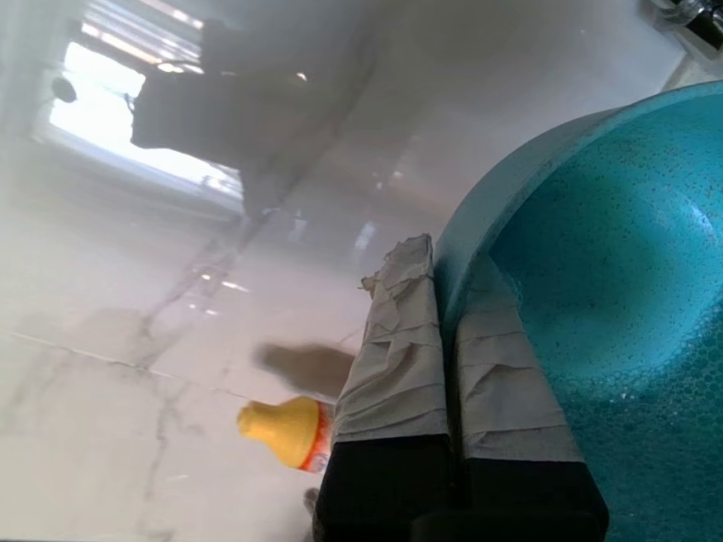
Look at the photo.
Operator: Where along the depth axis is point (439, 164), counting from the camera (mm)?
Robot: It's roughly 421 mm from the lens.
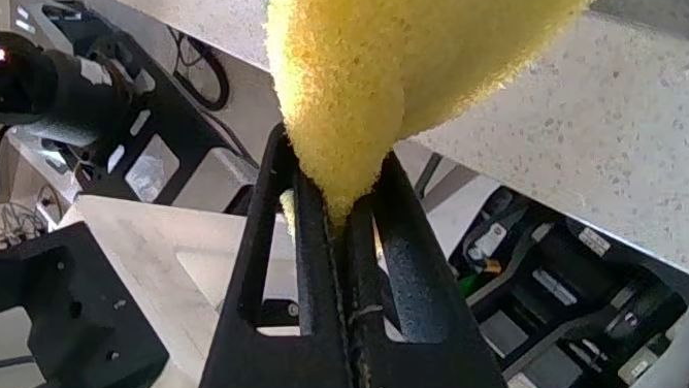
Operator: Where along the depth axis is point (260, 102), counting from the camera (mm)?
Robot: It's roughly 1873 mm from the lens.
